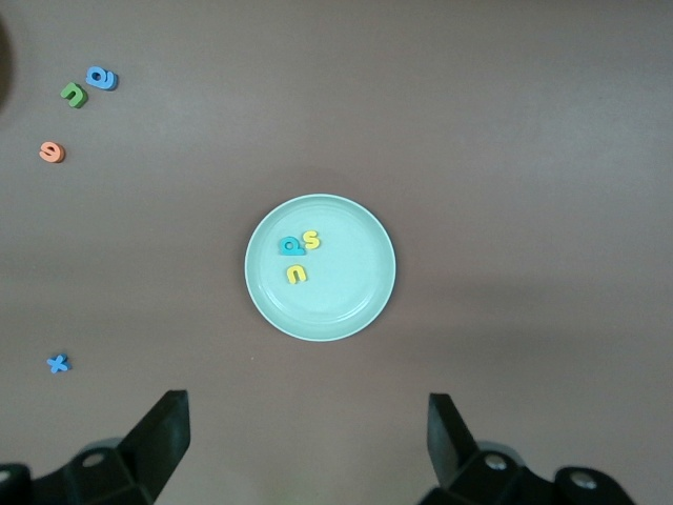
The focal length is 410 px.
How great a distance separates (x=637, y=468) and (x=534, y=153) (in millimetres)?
508

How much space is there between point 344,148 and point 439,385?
36.3 cm

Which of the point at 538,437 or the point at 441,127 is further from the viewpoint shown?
the point at 538,437

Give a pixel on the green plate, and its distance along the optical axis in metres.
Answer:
(347,305), 0.566 metres

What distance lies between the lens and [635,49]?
51.5 cm

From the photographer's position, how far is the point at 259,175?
1.770 feet

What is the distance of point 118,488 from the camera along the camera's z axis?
9.6 centimetres

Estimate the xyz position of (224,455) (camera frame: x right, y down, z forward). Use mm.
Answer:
(-174, 305, 613)

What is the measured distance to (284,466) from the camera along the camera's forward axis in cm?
61.6

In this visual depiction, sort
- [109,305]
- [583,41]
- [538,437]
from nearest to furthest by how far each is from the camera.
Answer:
[583,41] → [109,305] → [538,437]

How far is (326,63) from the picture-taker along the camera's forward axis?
515 millimetres

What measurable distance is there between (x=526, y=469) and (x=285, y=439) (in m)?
0.564

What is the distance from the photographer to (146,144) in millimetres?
532

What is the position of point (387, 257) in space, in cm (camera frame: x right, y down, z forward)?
(6.4, 0.4, 54.2)

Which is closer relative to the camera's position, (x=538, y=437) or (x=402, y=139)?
(x=402, y=139)

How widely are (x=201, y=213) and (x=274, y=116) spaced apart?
162mm

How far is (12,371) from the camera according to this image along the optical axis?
58.7cm

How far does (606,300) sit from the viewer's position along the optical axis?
571 mm
